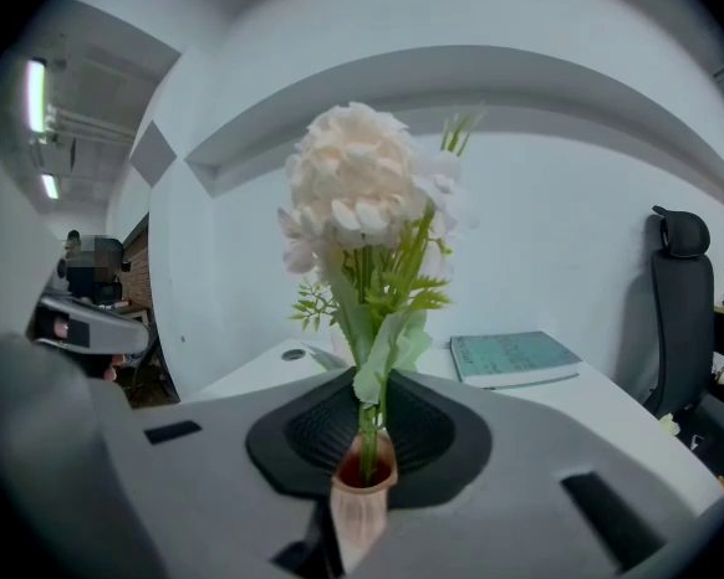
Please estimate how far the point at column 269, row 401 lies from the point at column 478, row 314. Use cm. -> About 48 cm
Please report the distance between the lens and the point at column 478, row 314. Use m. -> About 0.42 m
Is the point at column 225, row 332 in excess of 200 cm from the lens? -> No
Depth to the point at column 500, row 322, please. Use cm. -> About 40 cm
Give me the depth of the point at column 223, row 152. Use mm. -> About 552 mm
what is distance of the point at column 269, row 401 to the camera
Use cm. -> About 7 cm
